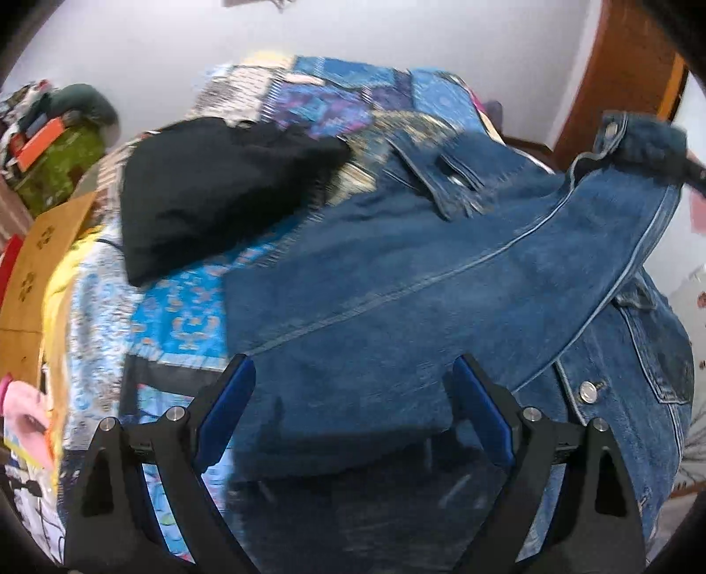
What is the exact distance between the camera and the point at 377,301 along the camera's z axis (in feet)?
0.63

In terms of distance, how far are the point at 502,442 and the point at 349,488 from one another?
0.10m

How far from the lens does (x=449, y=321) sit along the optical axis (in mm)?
169

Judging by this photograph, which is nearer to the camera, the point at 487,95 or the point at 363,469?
the point at 363,469

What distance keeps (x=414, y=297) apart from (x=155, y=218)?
0.819 ft

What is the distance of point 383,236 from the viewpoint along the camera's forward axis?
0.23m

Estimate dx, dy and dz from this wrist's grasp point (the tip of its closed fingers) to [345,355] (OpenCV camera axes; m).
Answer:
(-0.005, 0.009, 0.036)

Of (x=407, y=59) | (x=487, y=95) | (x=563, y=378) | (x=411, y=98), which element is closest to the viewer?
(x=563, y=378)

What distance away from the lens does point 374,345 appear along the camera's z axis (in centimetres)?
16.7

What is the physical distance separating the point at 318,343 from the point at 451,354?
8.7cm

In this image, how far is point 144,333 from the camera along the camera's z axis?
21.0cm

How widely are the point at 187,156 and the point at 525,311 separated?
1.236 ft

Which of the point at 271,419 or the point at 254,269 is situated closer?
the point at 271,419

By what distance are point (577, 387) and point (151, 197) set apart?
40.0cm

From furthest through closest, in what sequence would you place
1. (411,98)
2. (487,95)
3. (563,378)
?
(487,95), (411,98), (563,378)

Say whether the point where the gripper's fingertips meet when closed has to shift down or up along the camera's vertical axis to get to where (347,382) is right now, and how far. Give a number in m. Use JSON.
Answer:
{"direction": "down", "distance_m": 0.023}

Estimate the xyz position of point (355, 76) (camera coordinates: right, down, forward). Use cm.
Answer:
(0.3, -48.9, 49.9)

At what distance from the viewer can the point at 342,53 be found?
3.134 ft

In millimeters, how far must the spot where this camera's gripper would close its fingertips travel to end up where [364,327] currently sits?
49

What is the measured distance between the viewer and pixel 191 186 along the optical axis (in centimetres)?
21.6

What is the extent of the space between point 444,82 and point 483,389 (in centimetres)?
77.0

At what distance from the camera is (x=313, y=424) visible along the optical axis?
14.1 centimetres

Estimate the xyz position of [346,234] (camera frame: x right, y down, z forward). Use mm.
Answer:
(-7, -45, 239)

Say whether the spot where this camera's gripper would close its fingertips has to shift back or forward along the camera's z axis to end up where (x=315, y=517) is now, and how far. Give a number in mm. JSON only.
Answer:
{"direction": "back", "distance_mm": 23}

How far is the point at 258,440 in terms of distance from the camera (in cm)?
14.1

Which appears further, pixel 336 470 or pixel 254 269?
pixel 254 269

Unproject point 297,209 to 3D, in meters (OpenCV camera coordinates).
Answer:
(-0.064, -0.086, 0.295)
